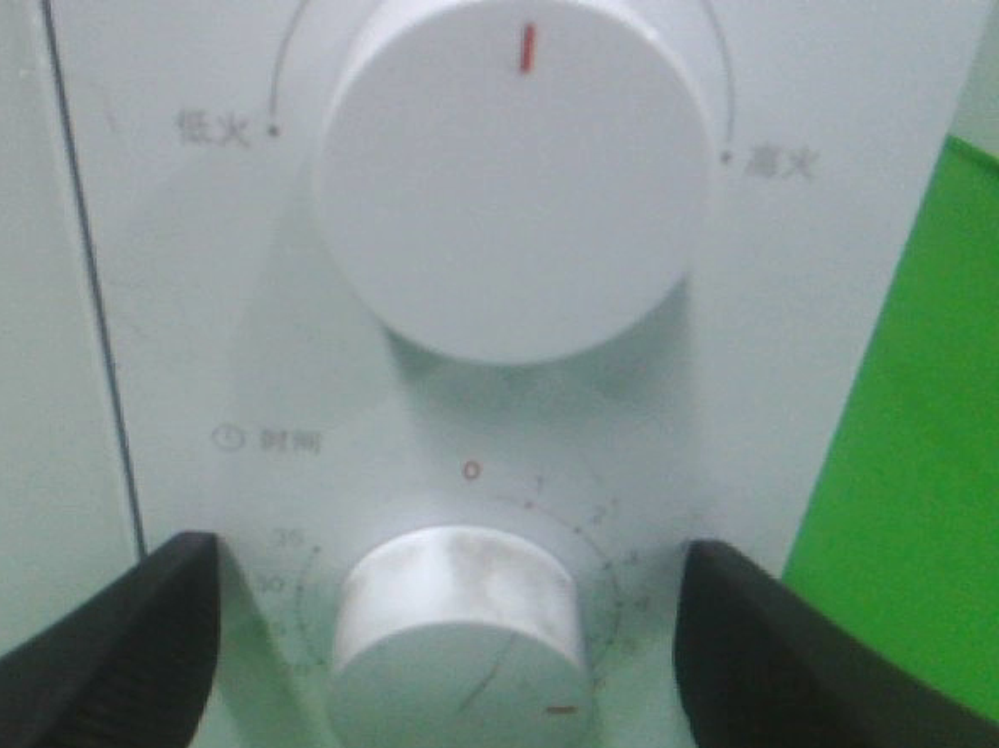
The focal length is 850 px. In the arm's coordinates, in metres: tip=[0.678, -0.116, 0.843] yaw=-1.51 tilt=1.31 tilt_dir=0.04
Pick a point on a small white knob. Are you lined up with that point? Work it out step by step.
Small white knob: at (457, 653)
Going straight down, the gripper lands at: (458, 595)
Gap right in the picture ≈ -0.001 m
Gap up in the picture ≈ -0.011 m
Picture right, in the arm's axes = (cos(yaw), sin(yaw)) = (cos(-1.51), sin(-1.51)) = (0.061, -0.998)
Picture up, in the arm's axes = (-sin(yaw), cos(yaw)) = (0.998, 0.061)
Move = gap right * picture right + gap up * picture up = -0.001 * (0.061, -0.998) + (-0.011) * (0.998, 0.061) = (-0.011, 0.000) m
Goal = tip + move = (0.678, -0.116) + (-0.011, 0.000) = (0.667, -0.116) m
Distance to move = sqrt((-0.011)^2 + 0.000^2) = 0.011 m
Lined up (within 0.02 m)? 0.011 < 0.02, so yes
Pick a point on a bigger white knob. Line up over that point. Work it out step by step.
Bigger white knob: at (516, 168)
Going straight down, the gripper lands at: (458, 595)
Gap right in the picture ≈ 0.000 m
Gap up in the picture ≈ -0.005 m (as if seen from straight overhead; perspective puts the point's pixel above the landing spot)
Picture right, in the arm's axes = (cos(yaw), sin(yaw)) = (cos(-1.51), sin(-1.51)) = (0.061, -0.998)
Picture up, in the arm's axes = (-sin(yaw), cos(yaw)) = (0.998, 0.061)
Move = gap right * picture right + gap up * picture up = 0.000 * (0.061, -0.998) + (-0.005) * (0.998, 0.061) = (-0.005, 0.000) m
Goal = tip + move = (0.678, -0.116) + (-0.005, 0.000) = (0.673, -0.116) m
Distance to move = sqrt((-0.005)^2 + 0.000^2) = 0.005 m
Lined up already (within 0.02 m)? 0.005 < 0.02, so yes
